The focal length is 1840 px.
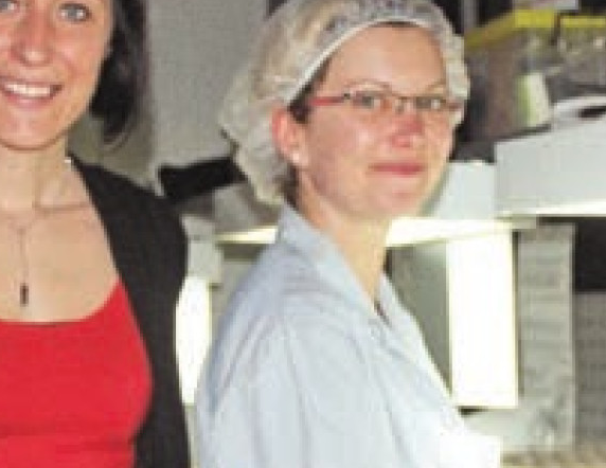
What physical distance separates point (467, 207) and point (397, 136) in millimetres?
371

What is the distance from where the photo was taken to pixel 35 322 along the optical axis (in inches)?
75.4

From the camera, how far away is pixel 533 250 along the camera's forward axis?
3.59 metres

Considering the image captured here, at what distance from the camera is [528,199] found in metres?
2.07

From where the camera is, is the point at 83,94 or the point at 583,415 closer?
the point at 83,94

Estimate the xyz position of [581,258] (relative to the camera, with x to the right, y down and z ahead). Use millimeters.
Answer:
(702, 63, 4632)

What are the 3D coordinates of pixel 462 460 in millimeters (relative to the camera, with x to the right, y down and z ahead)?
(179, 254, 2063)

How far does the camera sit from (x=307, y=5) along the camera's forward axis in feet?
7.34

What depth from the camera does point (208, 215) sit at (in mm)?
3741

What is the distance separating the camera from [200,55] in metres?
5.06

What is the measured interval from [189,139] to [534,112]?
2.34 metres

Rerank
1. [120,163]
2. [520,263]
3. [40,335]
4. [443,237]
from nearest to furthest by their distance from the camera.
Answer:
[40,335]
[443,237]
[520,263]
[120,163]

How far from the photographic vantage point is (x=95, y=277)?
198 centimetres

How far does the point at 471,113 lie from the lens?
2908mm

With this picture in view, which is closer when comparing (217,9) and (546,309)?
(546,309)

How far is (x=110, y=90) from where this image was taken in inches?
86.7

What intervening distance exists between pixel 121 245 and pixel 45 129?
0.15 m

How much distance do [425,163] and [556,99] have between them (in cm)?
23

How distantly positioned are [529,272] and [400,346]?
1.58m

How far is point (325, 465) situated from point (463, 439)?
0.84ft

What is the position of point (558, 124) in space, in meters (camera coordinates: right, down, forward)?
(0.28, -0.12, 2.04)

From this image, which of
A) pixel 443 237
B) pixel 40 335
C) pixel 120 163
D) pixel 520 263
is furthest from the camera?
pixel 120 163

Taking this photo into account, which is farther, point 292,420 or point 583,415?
point 583,415
